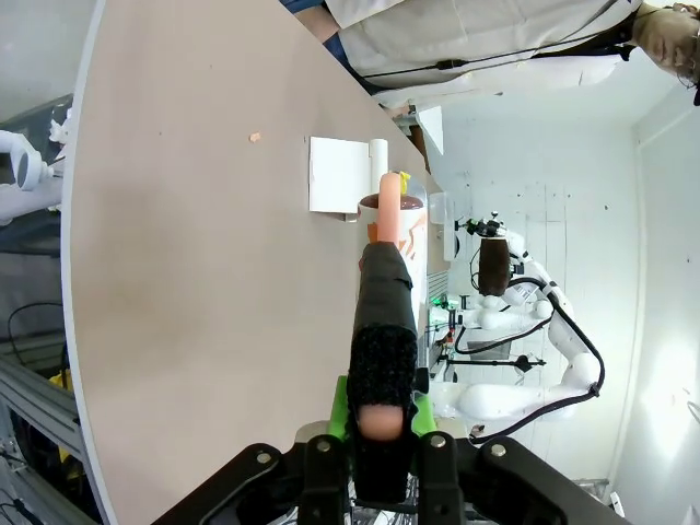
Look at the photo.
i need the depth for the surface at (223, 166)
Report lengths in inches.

The depth is 13.9 inches.

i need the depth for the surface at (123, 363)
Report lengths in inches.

The depth is 9.7 inches.

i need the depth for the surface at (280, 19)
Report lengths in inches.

The depth is 16.8 inches.

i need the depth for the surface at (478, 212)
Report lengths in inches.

The depth is 149.5 inches.

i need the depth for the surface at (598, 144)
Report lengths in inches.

The depth is 129.6 inches.

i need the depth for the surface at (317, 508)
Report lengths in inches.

The depth is 3.2 inches.

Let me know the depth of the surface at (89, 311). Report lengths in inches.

About 8.8 inches from the camera.

